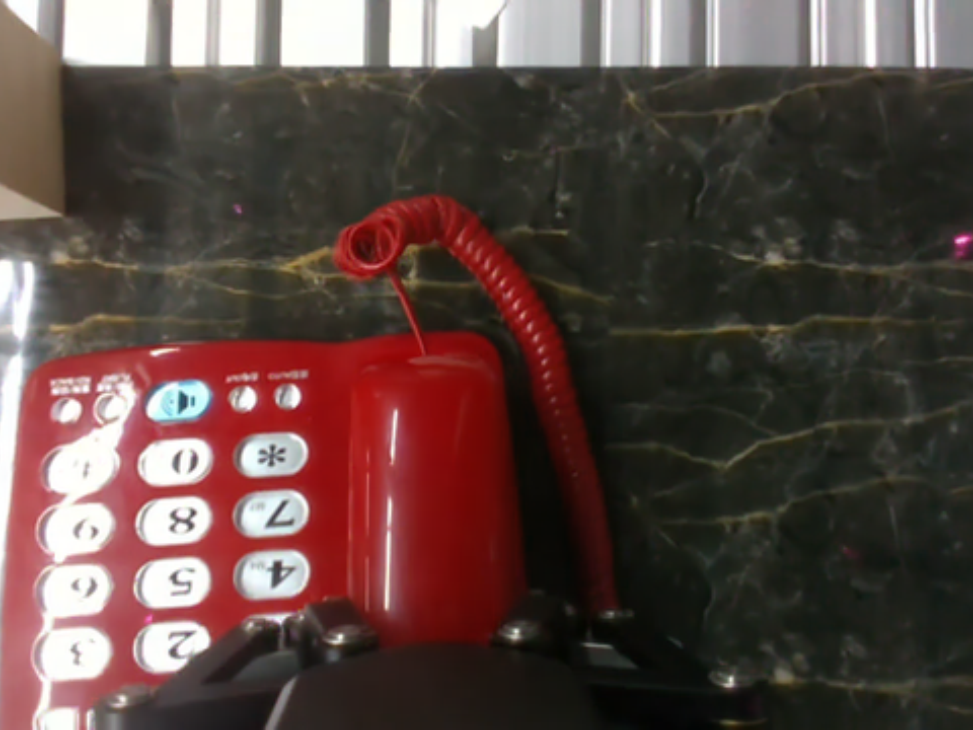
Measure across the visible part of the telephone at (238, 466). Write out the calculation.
True size ≈ 18.5 cm
Opposite edges: (10, 511), (575, 400)
Size in pixels = √((575 - 10)² + (511 - 400)²) = 576 px
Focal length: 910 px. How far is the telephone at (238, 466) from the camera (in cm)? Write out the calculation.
Distance = focal length × true size / size in pixels = 910 × 18.5 / 576 = 29.2 cm
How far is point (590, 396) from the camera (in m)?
0.325
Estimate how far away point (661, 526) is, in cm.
32.2
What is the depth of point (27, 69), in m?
0.301
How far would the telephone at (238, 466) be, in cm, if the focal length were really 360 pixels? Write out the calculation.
Distance = focal length × true size / size in pixels = 360 × 18.5 / 576 = 11.6 cm
